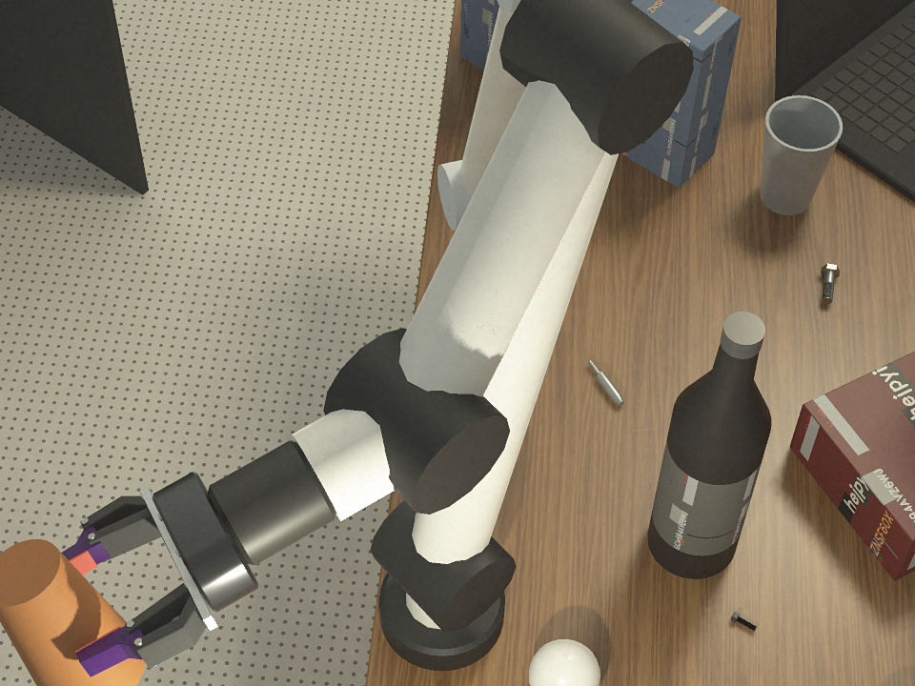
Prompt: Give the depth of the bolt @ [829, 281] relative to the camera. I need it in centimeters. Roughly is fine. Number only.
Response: 163

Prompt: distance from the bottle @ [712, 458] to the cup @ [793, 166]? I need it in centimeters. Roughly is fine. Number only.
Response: 43

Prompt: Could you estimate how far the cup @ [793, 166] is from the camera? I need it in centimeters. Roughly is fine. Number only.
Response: 163

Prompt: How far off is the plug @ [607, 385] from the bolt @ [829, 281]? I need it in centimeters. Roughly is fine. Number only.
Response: 25

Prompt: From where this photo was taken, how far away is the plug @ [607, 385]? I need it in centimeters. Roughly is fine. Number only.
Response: 156

